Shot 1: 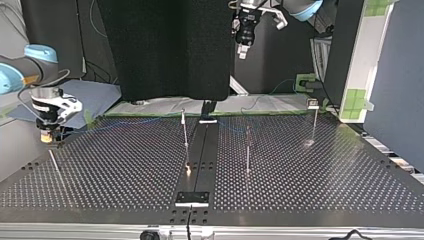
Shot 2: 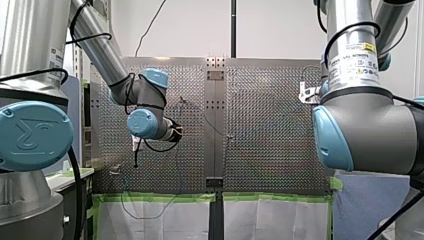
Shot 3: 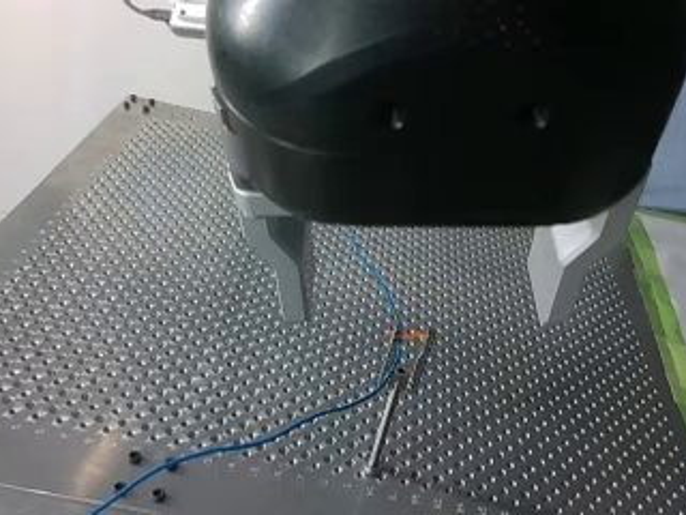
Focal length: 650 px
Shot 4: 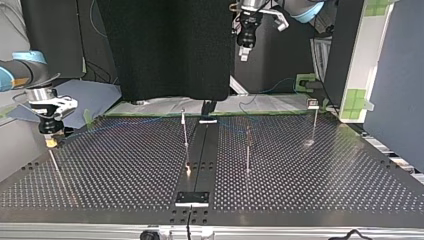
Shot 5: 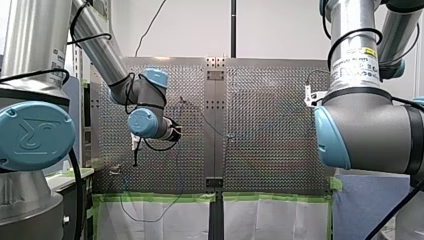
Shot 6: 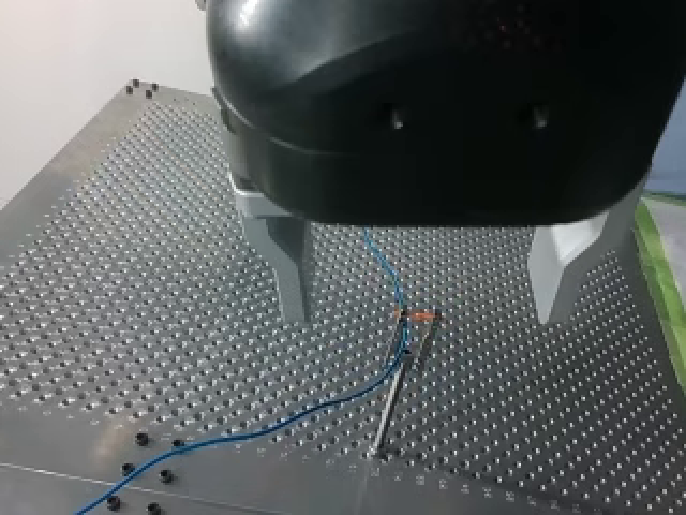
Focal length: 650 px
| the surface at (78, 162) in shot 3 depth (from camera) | 90.3 cm |
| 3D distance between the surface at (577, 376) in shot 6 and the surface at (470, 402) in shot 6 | 14.0 cm |
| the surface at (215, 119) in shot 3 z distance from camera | 107.9 cm |
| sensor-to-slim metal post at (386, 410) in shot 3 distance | 52.8 cm |
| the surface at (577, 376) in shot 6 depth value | 69.2 cm |
